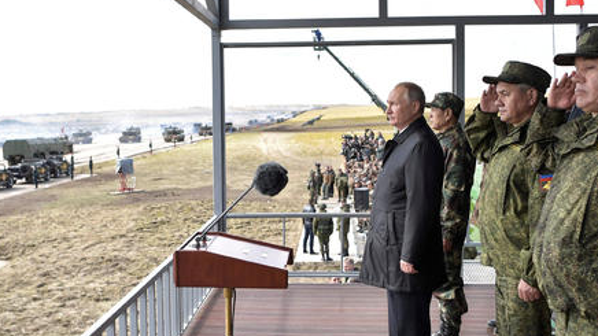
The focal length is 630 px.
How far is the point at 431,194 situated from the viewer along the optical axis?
258 centimetres

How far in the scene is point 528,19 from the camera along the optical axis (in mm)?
5161

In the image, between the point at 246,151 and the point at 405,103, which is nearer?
the point at 405,103

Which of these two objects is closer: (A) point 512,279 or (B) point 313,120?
(A) point 512,279

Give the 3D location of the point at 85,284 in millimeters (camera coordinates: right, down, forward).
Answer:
(-13395, 7333, 38487)

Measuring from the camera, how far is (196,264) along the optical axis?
195cm

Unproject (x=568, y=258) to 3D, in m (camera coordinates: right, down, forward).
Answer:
(0.73, 0.25, 1.79)

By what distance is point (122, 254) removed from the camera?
43591mm

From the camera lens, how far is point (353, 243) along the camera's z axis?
21.0m

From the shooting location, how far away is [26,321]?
3390 centimetres

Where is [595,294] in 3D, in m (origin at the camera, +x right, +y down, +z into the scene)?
(0.78, 0.34, 1.74)

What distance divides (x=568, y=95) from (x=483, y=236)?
0.63 m

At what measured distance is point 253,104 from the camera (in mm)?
17854

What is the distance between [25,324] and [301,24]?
111ft

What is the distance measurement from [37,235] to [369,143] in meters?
38.6

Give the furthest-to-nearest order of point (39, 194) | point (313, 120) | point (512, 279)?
point (39, 194), point (313, 120), point (512, 279)

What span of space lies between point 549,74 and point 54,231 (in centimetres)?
4789

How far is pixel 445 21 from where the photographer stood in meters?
5.07

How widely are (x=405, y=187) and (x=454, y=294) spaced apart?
1040 millimetres

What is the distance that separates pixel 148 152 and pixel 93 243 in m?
29.6

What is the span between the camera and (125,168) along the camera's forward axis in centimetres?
4970

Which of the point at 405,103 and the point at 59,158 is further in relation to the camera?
the point at 59,158

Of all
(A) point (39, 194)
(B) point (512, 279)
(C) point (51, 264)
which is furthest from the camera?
(A) point (39, 194)
